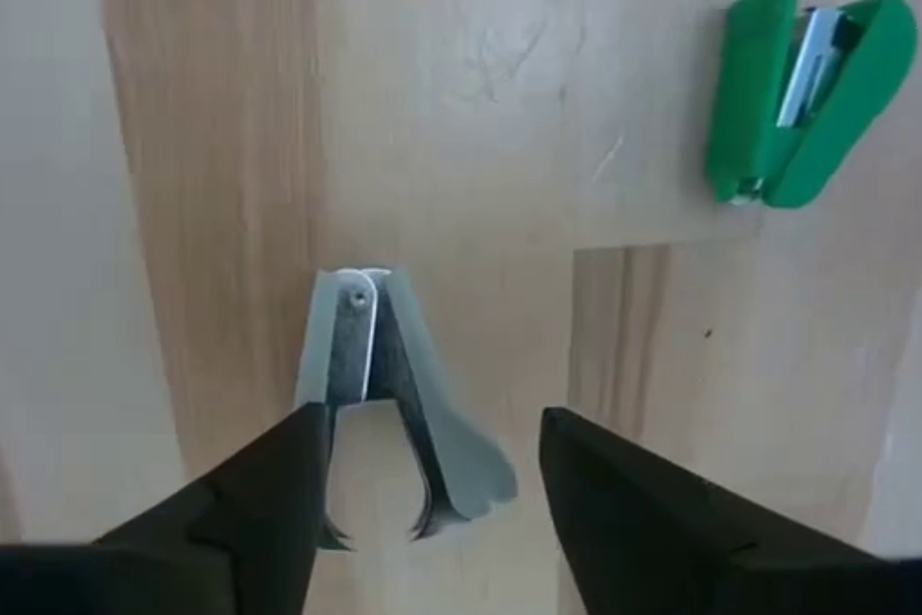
Q1. how far ahead along the gripper direction is the small green stapler
[cm]
A1. 2.1 cm

Q2. Tell me whether the small green stapler is left or right of the end effector.
A2. Right

Q3. How far should the fingers shift up or down, in the wrist frame, to be in line with the small green stapler? [cm]
A3. Up: 6.3 cm

